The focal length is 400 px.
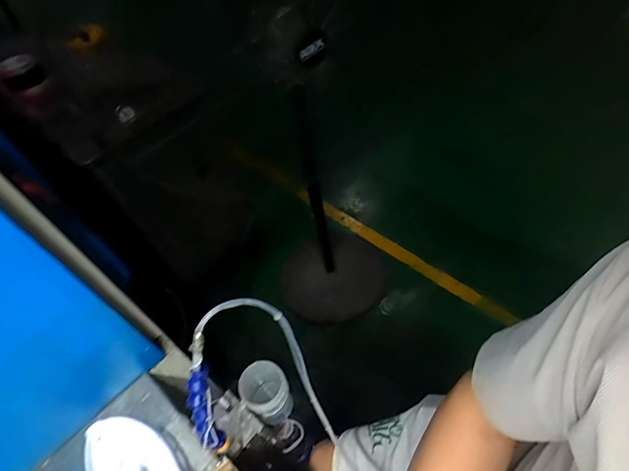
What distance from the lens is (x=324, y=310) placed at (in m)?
1.73

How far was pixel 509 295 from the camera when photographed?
1897mm

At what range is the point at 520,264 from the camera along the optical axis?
1720 mm

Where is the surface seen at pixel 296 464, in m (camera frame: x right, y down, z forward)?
(-0.041, 0.553, 0.959)

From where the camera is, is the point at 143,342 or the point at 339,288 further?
the point at 339,288

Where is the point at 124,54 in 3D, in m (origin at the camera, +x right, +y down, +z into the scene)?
(-0.565, -0.544, 1.228)

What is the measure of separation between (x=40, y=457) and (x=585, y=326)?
0.70 meters

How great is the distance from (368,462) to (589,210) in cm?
132.7

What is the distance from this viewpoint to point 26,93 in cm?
100.6

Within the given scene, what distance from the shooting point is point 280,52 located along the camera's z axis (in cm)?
116.1

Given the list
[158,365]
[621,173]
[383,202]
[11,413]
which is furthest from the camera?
[383,202]

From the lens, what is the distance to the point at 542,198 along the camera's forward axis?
1.42 m

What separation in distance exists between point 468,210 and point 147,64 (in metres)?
1.29

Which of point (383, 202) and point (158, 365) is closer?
point (158, 365)

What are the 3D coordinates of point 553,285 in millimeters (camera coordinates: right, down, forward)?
(1082, 224, 1728)

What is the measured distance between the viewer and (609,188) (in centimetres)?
136.7

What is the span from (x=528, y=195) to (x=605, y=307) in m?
1.41

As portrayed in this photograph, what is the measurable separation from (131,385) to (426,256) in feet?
5.18

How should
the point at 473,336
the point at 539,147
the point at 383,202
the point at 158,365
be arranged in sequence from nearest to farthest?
the point at 158,365 → the point at 539,147 → the point at 473,336 → the point at 383,202

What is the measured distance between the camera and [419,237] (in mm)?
1912

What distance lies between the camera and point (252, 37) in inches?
45.68

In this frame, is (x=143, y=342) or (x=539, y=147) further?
(x=539, y=147)

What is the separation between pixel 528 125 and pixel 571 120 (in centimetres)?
10.6
